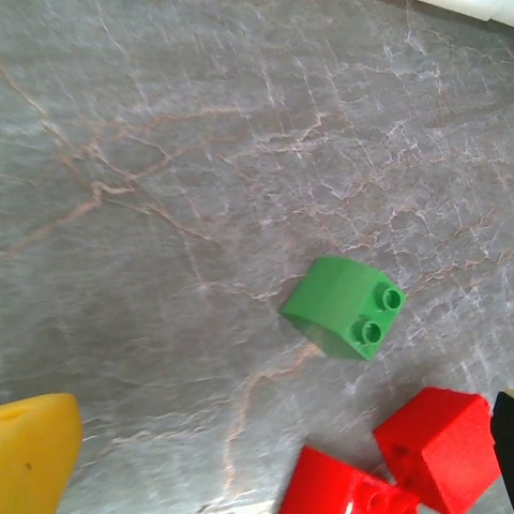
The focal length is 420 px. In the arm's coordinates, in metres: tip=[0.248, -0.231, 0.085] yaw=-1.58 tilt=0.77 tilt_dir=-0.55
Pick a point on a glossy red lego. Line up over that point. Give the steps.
Glossy red lego: at (436, 444)
Where the gripper would land: (198, 383)
Offset right in the image: about 0.085 m
Offset up in the image: about -0.024 m
Image right, in the arm's axes = (cos(yaw), sin(yaw)) = (cos(-1.58), sin(-1.58)) = (-0.009, -1.000)
Image up, in the arm's axes = (-sin(yaw), cos(yaw)) = (1.000, -0.009)
Move = offset right * image right + offset up * image up = 0.085 * (-0.009, -1.000) + (-0.024) * (1.000, -0.009) = (-0.025, -0.085) m
New position = tip + move = (0.248, -0.231) + (-0.025, -0.085) = (0.223, -0.316) m
Distance to move = sqrt((-0.025)^2 + (-0.085)^2) = 0.089 m
Lined up already (within 0.02 m)? 0.089 >= 0.02, so no
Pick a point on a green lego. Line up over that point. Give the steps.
Green lego: at (345, 304)
Where the gripper would land: (198, 383)
Offset right in the image: about 0.050 m
Offset up in the image: about 0.029 m
Image right, in the arm's axes = (cos(yaw), sin(yaw)) = (cos(-1.58), sin(-1.58)) = (-0.009, -1.000)
Image up, in the arm's axes = (-sin(yaw), cos(yaw)) = (1.000, -0.009)
Move = offset right * image right + offset up * image up = 0.050 * (-0.009, -1.000) + 0.029 * (1.000, -0.009) = (0.029, -0.050) m
New position = tip + move = (0.248, -0.231) + (0.029, -0.050) = (0.277, -0.281) m
Distance to move = sqrt(0.029^2 + (-0.050)^2) = 0.058 m
Lined up already (within 0.02 m)? 0.058 >= 0.02, so no
